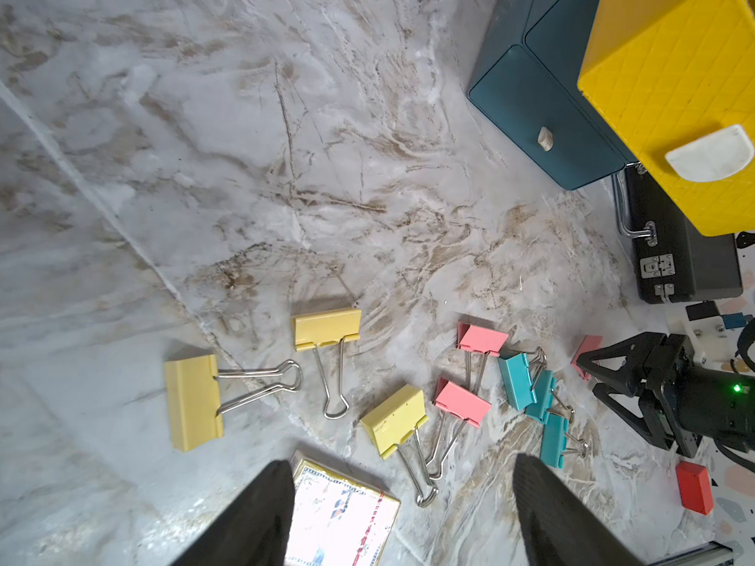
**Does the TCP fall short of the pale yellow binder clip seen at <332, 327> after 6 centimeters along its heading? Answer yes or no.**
Yes

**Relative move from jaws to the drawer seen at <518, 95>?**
12.0 centimeters right / 11.2 centimeters up / 32.1 centimeters forward

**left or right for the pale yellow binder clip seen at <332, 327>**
Left

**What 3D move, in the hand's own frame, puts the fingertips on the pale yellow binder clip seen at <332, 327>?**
5.4 centimeters left / 4.2 centimeters down / 14.3 centimeters forward

